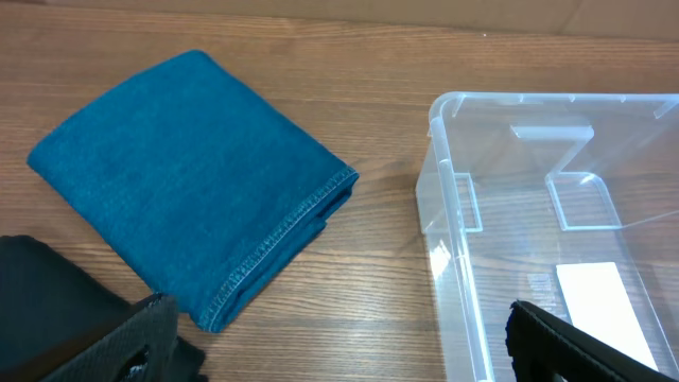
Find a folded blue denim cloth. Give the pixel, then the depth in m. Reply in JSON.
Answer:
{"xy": [181, 169], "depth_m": 0.359}

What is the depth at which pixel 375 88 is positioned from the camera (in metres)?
0.492

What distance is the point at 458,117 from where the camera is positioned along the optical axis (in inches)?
12.96

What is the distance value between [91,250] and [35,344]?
98mm

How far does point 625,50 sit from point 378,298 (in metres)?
0.578

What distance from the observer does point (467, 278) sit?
0.775 ft

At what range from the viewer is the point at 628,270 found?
1.277 ft

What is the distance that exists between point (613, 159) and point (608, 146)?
0.033 metres

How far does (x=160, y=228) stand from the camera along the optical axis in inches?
13.00

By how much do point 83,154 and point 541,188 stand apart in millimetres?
529

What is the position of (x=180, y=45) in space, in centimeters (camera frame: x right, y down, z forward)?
(-24.0, -21.9, 51.0)

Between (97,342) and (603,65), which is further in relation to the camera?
(603,65)

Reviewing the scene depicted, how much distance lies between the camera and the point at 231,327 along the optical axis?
344mm

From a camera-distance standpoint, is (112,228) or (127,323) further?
(112,228)

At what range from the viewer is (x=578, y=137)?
1.143 ft

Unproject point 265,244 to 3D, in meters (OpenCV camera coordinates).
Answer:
(-0.071, 0.049, 0.319)

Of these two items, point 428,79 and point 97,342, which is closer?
point 97,342

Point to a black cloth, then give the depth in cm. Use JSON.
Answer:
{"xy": [44, 287], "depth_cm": 32.5}

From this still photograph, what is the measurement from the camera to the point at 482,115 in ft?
1.083
